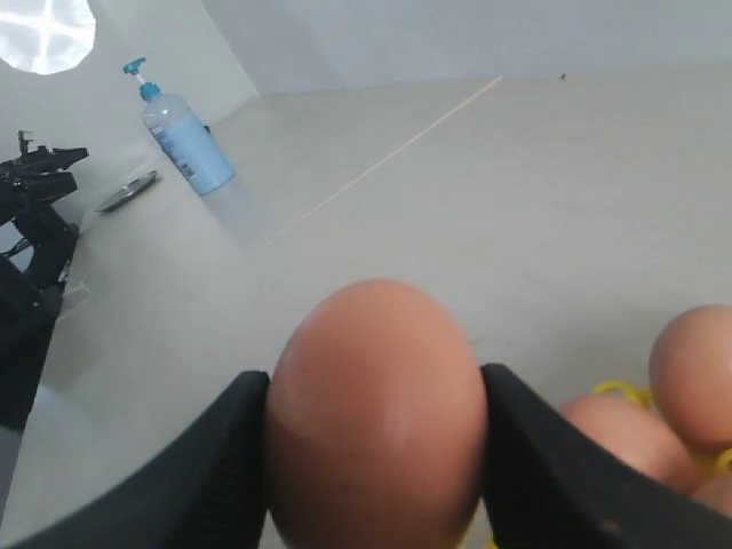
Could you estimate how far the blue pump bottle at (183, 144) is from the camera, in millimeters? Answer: ~1052mm
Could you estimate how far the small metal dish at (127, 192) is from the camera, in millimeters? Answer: ~1576mm
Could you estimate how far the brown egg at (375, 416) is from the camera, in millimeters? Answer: ~87mm
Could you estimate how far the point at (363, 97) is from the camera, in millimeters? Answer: ~1060mm
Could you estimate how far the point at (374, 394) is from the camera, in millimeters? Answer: ~89mm
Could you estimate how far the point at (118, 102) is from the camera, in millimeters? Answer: ~1841mm
